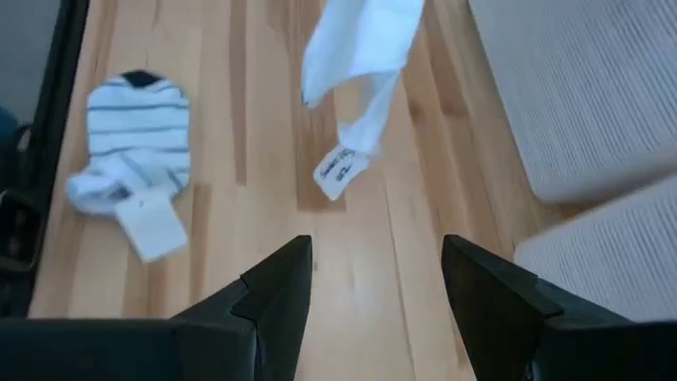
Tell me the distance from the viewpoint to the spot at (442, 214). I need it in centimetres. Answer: 35.3 cm.
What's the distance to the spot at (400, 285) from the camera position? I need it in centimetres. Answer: 31.2 cm.
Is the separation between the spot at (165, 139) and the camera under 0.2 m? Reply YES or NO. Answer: NO.
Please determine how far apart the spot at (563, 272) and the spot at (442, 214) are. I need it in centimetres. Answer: 11.6 cm.
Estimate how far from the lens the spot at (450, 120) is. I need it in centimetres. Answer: 40.4 cm.
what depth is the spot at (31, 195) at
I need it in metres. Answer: 0.249 m.
